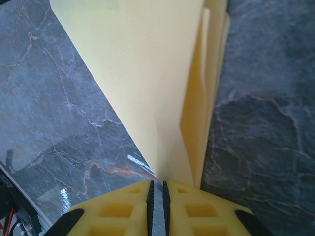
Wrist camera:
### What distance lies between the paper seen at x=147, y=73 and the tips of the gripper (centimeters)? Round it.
5 centimeters, roughly.

